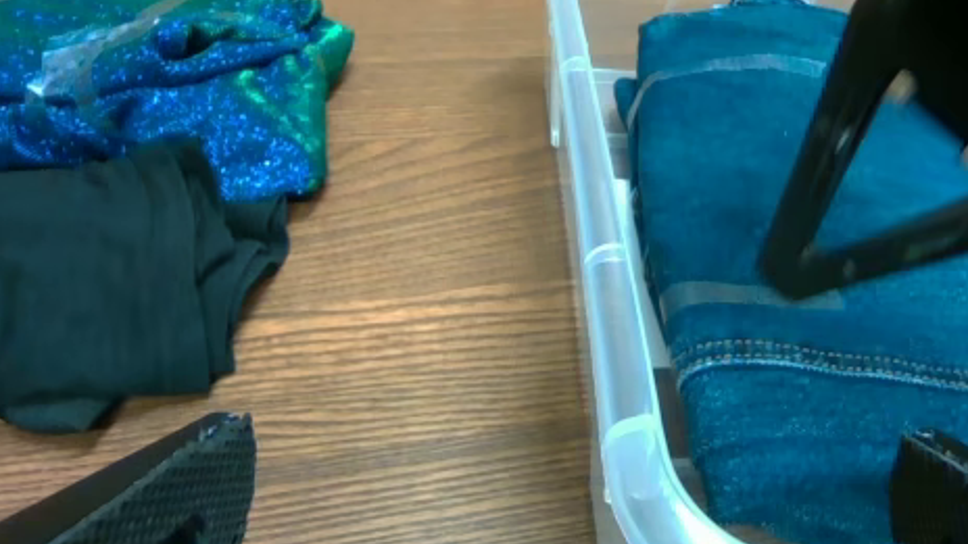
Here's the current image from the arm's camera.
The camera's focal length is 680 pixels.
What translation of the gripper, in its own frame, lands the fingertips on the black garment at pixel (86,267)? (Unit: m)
left 0.187 m, down 0.058 m, forward 0.149 m
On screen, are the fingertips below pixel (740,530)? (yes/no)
no
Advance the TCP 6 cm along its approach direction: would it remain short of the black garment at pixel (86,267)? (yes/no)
yes
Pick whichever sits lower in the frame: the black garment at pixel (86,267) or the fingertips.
the fingertips
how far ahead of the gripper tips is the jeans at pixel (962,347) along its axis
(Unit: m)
about 0.121 m
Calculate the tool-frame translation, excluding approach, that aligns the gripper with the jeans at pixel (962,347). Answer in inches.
right 5.3 in, down 2.9 in
